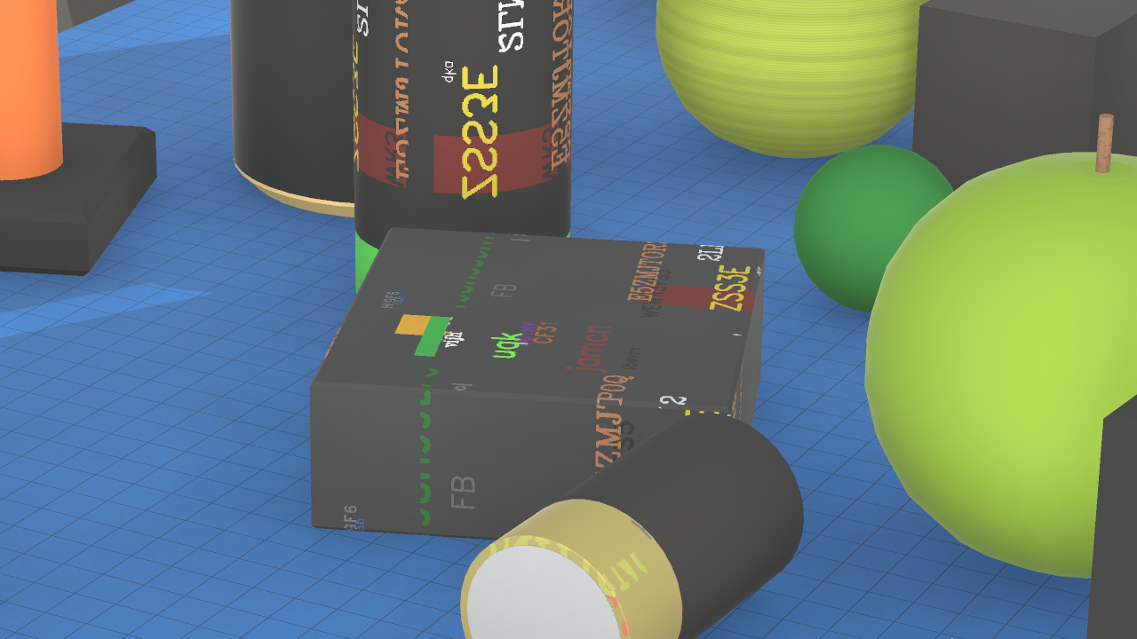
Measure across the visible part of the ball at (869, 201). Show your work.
True span ≈ 3.4 cm
Opposite edges: (814, 283), (905, 150)
Apparent span = √((905 - 814)² + (283 - 150)²) = 161 px
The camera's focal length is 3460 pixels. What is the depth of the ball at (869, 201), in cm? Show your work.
Depth = focal length · true span / apparent span = 3460 · 3.4 / 161 = 73.1 cm
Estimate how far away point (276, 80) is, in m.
0.790
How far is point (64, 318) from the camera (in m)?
0.738
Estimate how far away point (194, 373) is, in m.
0.710
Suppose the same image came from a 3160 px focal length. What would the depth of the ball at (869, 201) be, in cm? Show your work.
Depth = focal length · true span / apparent span = 3160 · 3.4 / 161 = 66.7 cm
